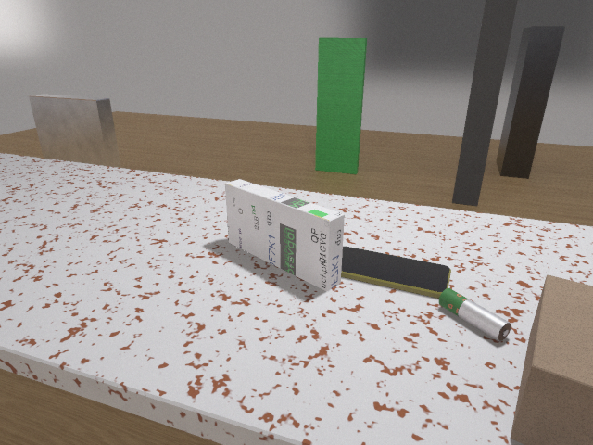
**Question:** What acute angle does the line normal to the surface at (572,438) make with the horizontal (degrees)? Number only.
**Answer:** 0

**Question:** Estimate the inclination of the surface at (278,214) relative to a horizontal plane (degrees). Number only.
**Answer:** 90

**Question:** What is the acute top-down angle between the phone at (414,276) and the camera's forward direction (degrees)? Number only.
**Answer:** 67

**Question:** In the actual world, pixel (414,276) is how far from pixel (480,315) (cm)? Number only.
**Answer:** 10

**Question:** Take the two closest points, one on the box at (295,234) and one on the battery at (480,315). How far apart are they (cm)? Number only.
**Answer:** 11

